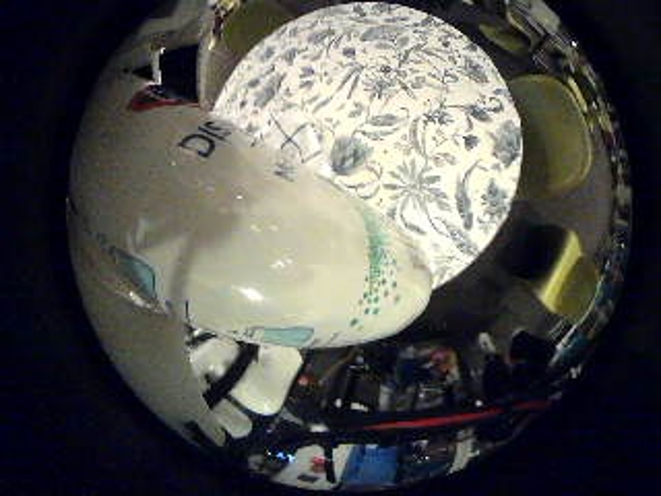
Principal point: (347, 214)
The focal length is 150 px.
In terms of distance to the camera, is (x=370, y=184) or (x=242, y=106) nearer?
(x=370, y=184)

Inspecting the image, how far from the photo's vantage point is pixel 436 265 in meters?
0.27

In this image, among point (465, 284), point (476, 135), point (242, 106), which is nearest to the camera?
point (476, 135)

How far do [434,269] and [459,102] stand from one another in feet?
1.15

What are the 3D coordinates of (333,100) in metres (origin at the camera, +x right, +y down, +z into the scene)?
(-0.038, -0.237, 0.297)

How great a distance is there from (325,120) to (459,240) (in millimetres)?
370

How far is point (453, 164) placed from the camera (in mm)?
255

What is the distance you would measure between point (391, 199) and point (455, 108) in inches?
9.31

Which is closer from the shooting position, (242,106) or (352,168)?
(352,168)

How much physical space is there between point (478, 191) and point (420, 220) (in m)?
0.13

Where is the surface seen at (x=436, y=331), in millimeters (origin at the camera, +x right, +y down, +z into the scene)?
(772, 1108, 1035)

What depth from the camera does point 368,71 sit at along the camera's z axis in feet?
0.90

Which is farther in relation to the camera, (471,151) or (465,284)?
(465,284)

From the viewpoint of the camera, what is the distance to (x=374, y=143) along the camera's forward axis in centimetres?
28.6

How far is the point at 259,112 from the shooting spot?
0.34 meters

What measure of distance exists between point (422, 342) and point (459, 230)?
1.32 m

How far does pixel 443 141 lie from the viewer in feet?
0.84

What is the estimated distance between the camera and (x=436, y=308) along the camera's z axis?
1121 mm

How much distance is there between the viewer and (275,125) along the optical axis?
0.814 ft

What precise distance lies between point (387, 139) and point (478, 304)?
5.598 feet

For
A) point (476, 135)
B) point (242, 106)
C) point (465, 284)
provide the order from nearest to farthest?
point (476, 135), point (242, 106), point (465, 284)

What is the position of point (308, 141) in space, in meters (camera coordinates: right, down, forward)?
(-0.074, -0.117, 0.255)

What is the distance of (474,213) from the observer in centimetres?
25.2
